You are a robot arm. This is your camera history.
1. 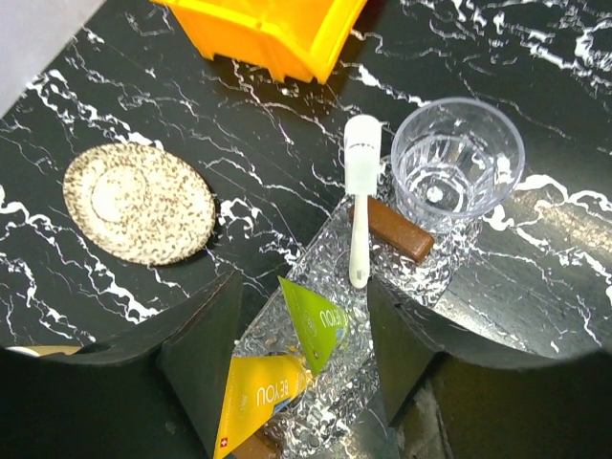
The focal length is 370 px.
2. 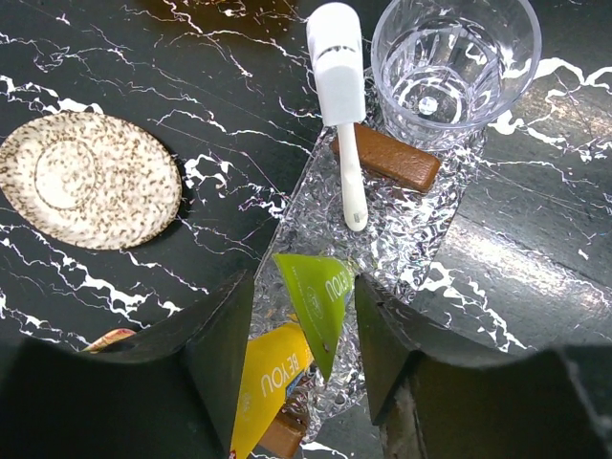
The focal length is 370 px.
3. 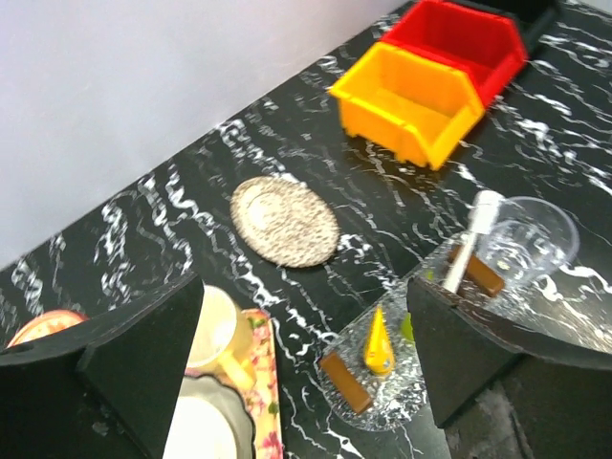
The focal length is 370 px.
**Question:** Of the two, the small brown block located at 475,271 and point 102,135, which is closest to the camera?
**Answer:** small brown block located at 475,271

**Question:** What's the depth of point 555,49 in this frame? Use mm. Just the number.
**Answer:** 584

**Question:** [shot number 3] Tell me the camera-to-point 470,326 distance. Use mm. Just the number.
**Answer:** 90

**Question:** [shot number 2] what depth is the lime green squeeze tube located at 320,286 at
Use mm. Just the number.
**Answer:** 160

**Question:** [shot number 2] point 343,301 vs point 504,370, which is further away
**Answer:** point 343,301

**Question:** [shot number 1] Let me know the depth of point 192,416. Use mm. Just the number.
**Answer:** 88

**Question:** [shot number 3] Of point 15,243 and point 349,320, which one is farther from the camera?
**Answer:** point 15,243

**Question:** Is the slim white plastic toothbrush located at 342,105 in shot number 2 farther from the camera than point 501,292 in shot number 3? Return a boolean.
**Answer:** false

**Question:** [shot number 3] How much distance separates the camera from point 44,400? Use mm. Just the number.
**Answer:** 60

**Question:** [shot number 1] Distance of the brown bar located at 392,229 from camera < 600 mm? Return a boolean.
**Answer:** true

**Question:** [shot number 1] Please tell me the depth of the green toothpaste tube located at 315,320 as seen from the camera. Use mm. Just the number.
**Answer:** 193

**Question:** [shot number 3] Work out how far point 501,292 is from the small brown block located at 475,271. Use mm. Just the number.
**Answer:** 89

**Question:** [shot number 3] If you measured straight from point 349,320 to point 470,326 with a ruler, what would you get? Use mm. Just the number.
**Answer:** 373

